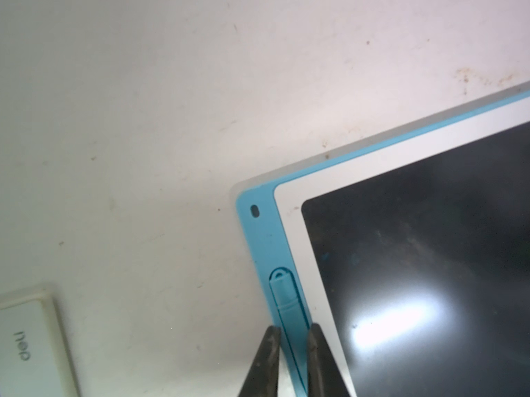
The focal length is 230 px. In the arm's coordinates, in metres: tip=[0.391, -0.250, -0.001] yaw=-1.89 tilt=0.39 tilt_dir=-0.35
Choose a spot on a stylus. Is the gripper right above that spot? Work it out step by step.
Stylus: at (284, 290)
Going straight down, the gripper lands at: (294, 336)
Offset right in the picture: about -0.003 m
Offset up in the picture: about 0.022 m
Picture right, in the arm's axes = (cos(yaw), sin(yaw)) = (cos(-1.89), sin(-1.89)) = (-0.314, -0.949)
Picture up, in the arm's axes = (-sin(yaw), cos(yaw)) = (0.949, -0.314)
Move = offset right * picture right + offset up * picture up = -0.003 * (-0.314, -0.949) + 0.022 * (0.949, -0.314) = (0.022, -0.004) m
Target = tip + move = (0.391, -0.250) + (0.022, -0.004) = (0.413, -0.254) m
Distance to move = sqrt(0.022^2 + (-0.004)^2) = 0.022 m
Lined up (within 0.02 m)? 0.022 >= 0.02, so no
